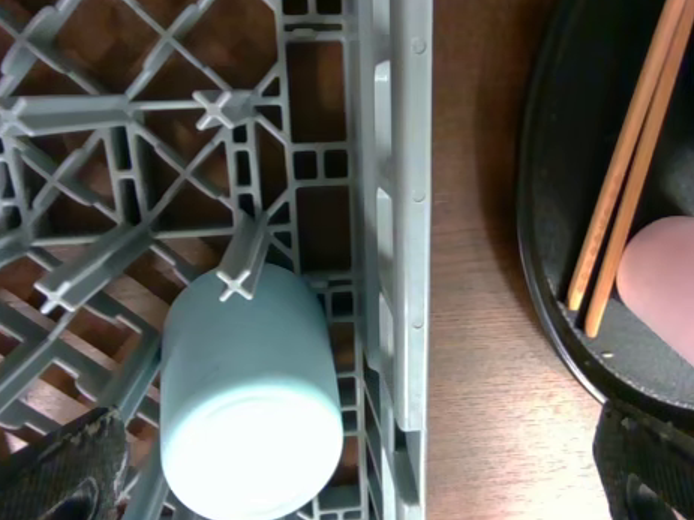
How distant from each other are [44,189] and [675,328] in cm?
28.1

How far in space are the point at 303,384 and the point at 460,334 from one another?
0.14m

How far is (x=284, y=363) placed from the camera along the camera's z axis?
160 millimetres

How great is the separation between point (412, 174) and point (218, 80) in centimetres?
11.1

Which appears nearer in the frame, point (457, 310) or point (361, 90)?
point (361, 90)

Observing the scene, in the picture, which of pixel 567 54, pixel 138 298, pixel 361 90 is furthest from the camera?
pixel 138 298

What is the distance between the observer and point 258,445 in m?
0.15

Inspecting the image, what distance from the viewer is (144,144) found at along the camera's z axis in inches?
8.45

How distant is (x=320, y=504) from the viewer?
0.916 feet

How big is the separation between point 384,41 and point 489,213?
0.12 m

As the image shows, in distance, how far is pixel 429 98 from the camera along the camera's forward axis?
13.0cm

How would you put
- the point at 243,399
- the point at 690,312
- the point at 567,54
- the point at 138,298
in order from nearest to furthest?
the point at 243,399
the point at 690,312
the point at 567,54
the point at 138,298

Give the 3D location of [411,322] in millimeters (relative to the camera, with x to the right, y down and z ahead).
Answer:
(20, 19, 150)

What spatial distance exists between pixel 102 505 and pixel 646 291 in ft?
0.77

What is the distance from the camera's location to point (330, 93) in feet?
0.71

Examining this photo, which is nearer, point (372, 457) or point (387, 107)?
point (387, 107)

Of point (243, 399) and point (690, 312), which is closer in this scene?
point (243, 399)

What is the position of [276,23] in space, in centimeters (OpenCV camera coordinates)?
(-2.9, -9.7, 20.0)

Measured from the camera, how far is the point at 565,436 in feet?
0.97

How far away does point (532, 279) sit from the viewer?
238 mm

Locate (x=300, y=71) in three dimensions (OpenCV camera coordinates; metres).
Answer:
(-0.020, -0.083, 0.214)

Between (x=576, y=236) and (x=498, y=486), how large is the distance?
0.17 metres

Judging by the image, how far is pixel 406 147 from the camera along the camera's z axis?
0.14 metres
